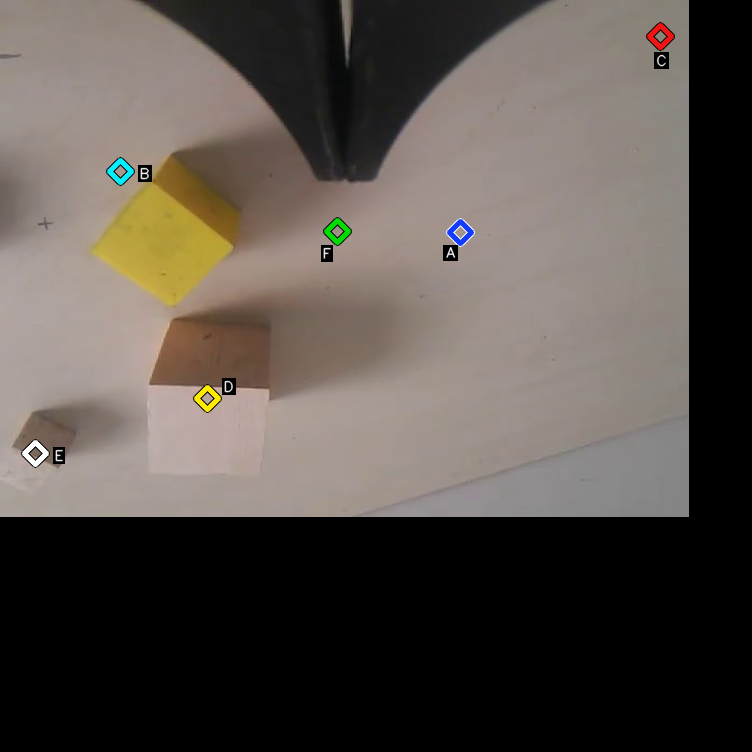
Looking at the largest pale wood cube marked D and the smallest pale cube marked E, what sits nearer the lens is the largest pale wood cube.
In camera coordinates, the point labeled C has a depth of 35.3 centimeters.
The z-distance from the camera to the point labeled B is 35.6 centimeters.
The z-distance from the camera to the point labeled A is 40.6 centimeters.
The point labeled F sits 39.4 centimeters from the camera.
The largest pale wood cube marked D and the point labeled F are 15.0 centimeters apart.
